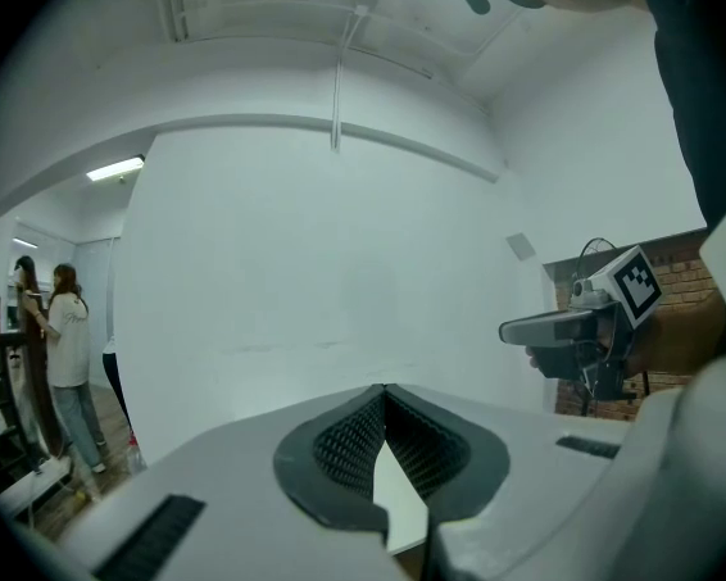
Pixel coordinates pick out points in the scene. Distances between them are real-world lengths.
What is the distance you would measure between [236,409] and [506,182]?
219.5cm

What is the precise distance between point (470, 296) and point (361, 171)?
0.90 metres

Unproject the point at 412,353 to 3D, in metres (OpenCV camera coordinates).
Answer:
(0.230, 0.298, 0.869)

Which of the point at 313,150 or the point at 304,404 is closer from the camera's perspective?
the point at 304,404

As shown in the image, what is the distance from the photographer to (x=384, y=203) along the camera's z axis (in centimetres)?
90.7

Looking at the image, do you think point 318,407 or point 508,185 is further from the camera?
point 508,185

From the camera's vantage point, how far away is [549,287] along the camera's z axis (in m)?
1.06

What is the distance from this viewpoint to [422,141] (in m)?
0.96

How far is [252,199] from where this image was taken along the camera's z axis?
733 mm

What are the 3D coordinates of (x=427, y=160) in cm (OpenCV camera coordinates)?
(38.9, -80.9, 102.8)

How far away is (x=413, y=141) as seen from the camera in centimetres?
95.0

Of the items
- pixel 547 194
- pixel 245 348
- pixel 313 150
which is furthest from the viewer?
pixel 547 194

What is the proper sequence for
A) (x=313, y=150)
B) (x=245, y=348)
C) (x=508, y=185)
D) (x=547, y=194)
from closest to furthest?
(x=245, y=348), (x=313, y=150), (x=547, y=194), (x=508, y=185)

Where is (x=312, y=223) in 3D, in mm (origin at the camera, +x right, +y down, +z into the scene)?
(-219, -285, 799)

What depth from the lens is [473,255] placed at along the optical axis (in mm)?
1046

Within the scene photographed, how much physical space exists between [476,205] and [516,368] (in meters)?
1.19

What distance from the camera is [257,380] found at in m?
0.68

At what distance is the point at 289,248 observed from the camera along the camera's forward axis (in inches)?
30.07

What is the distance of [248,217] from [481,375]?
57.40 inches

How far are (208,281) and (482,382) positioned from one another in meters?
1.49

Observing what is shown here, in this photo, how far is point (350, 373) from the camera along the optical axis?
78.2 centimetres

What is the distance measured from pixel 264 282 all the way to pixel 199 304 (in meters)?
0.28
